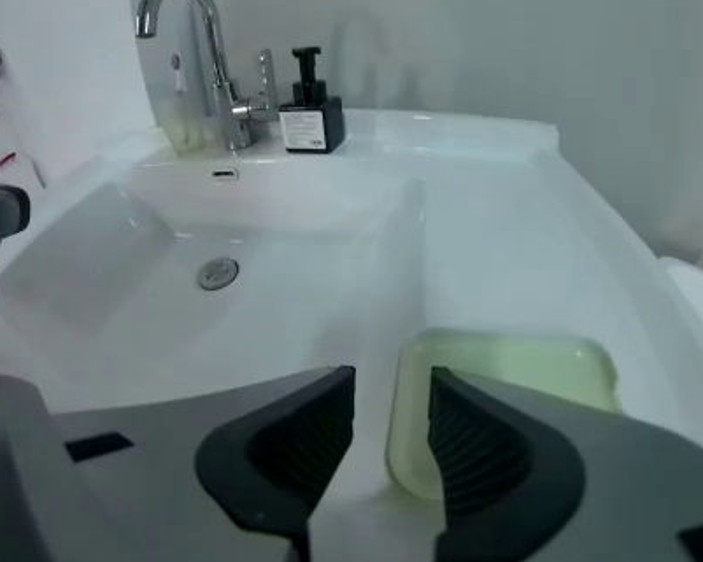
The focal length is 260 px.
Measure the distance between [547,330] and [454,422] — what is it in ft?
0.325

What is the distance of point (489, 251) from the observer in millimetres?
199

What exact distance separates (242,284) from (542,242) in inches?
15.10

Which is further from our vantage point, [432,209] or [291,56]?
[291,56]

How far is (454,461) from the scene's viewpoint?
88mm

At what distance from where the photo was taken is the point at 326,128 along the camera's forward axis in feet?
1.028

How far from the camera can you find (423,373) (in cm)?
13.9

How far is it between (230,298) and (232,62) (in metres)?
0.528

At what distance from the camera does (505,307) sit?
15.7 cm

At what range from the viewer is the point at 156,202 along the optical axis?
45.0 cm

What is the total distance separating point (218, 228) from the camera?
1.489 ft

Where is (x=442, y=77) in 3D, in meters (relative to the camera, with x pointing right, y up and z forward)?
(0.162, 0.386, 0.392)

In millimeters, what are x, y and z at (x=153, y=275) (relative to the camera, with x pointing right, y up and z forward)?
(-344, 0, 421)

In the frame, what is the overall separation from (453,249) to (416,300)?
0.063 m

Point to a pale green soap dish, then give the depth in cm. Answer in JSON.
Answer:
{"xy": [530, 372], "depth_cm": 12.3}

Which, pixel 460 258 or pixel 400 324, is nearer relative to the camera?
pixel 400 324

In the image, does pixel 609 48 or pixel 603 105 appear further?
pixel 603 105

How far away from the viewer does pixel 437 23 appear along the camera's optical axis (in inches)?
12.73
